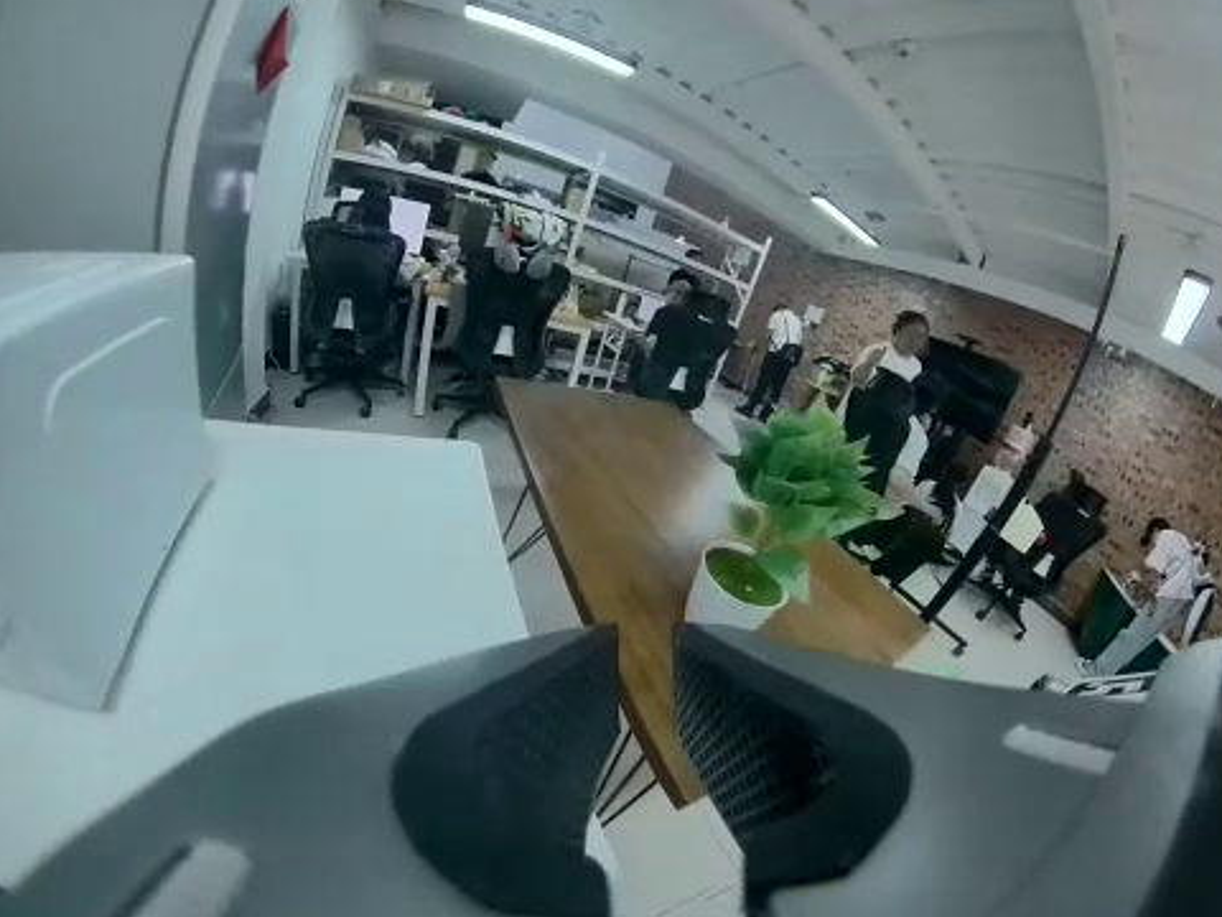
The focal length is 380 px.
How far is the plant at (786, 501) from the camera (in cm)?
38.5
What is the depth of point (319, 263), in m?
1.436
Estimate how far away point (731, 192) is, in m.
3.914
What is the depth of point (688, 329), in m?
2.357
